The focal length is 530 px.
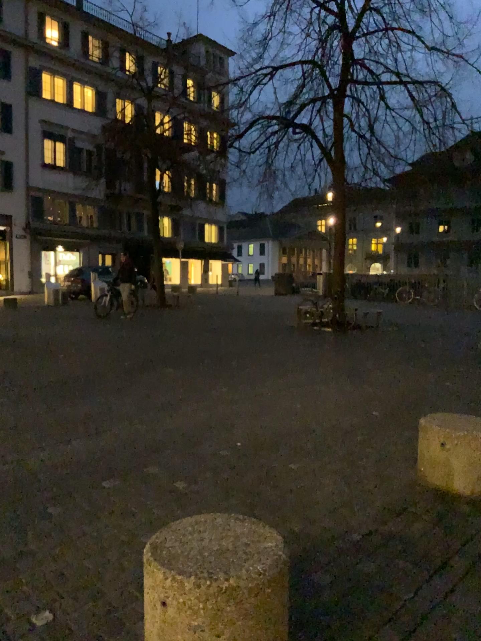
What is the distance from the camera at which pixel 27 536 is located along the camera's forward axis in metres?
2.67

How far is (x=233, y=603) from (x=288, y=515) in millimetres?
1430

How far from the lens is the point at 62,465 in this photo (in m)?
3.62

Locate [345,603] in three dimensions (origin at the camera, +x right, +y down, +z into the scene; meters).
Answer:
(0.44, 1.20, 2.21)

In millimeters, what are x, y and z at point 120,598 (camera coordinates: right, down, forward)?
(-487, 1164, 2178)

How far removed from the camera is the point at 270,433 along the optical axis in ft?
14.9

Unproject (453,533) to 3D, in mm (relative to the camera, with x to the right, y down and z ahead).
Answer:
(1136, 1168, 2832)

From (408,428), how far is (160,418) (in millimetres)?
2237

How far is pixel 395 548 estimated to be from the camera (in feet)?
8.75

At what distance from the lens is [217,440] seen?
432 centimetres

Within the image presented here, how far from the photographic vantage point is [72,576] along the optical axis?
2.33 meters

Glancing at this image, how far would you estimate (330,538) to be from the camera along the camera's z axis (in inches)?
109

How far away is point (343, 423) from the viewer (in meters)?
4.86

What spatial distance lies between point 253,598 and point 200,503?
4.85ft

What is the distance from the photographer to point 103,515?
292 cm
